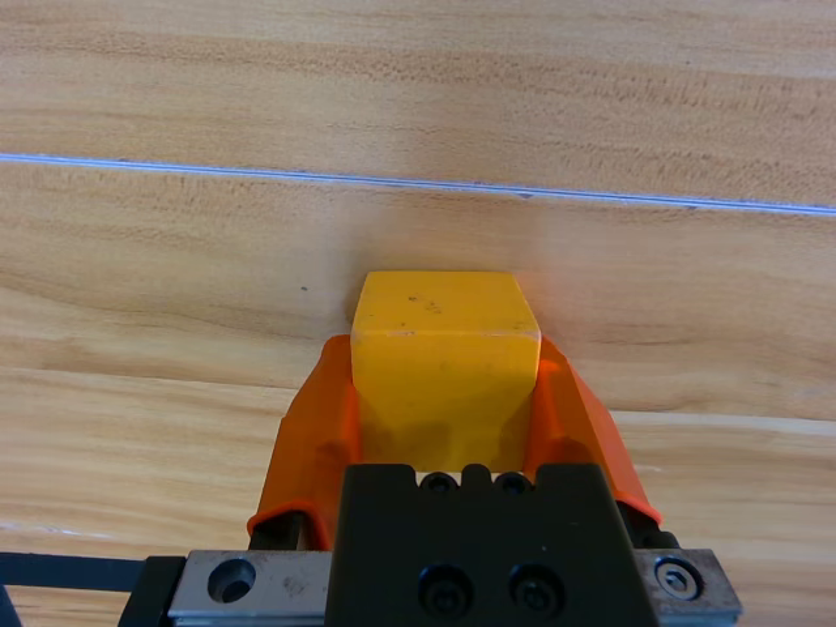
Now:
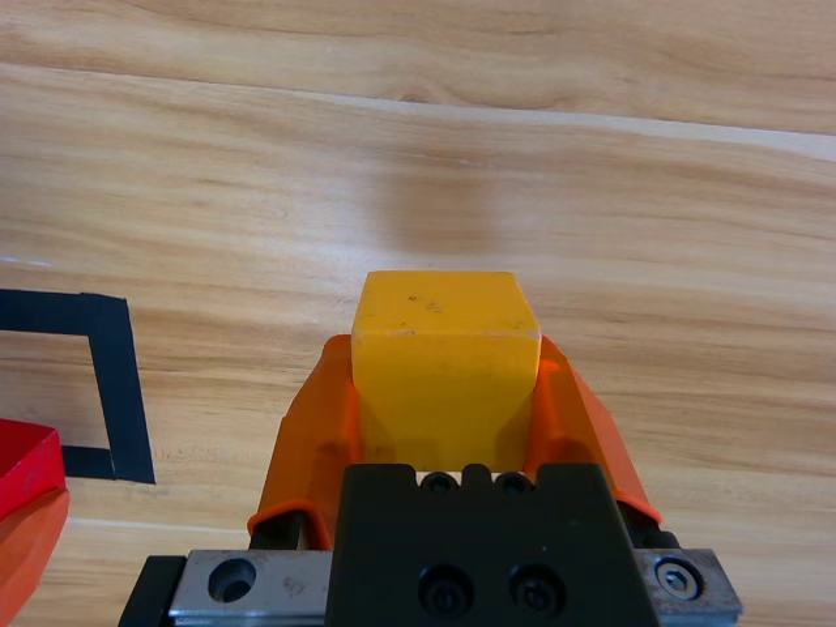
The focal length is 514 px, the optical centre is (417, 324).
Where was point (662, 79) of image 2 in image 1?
[813, 383]
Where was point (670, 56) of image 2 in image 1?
[826, 363]
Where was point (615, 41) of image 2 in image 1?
[761, 349]
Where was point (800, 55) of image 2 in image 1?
out of view
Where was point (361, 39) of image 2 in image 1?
hidden
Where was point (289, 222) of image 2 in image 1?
hidden
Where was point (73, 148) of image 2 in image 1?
[136, 442]
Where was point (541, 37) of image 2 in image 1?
[673, 346]
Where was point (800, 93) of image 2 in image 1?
out of view
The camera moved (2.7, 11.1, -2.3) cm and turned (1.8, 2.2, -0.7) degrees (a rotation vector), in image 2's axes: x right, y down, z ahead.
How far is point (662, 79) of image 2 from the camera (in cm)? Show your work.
In image 1: (813, 383)
Lens distortion: small
With the camera's turn undone = (813, 383) rotated by (-1.8, -2.2, 0.7) degrees = (783, 402)
Shift in y = 402 − 79 = 323 px
Pixels from centre = 402 − 324 = 78 px
Depth = (focal length × move down − pixels from centre × move ahead) ÷ shift = (514 × 11.1 − 78 × (-2.3)) ÷ 323 = (5705.4 − (-179.4)) ÷ 323 = 5884.8 ÷ 323 = 18.2 cm
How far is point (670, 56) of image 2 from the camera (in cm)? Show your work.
In image 1: (826, 363)
Lens distortion: small
With the camera's turn undone = (826, 363) rotated by (-1.8, -2.2, 0.7) degrees = (795, 383)
Shift in y = 383 − 56 = 327 px
Pixels from centre = 383 − 324 = 59 px
Depth = (focal length × move down − pixels from centre × move ahead) ÷ shift = (514 × 11.1 − 59 × (-2.3)) ÷ 327 = (5705.4 − (-135.7)) ÷ 327 = 5841.1 ÷ 327 = 17.9 cm
